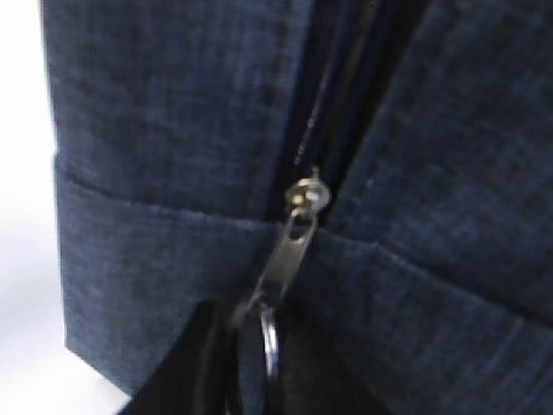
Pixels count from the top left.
### is the camera less than 400 millimetres away from the surface at (x=15, y=297)
yes

### Between the surface at (x=37, y=191) and the surface at (x=370, y=36), which is further from where the shot was taken?
the surface at (x=37, y=191)

### Say the depth of the surface at (x=69, y=67).
101 millimetres

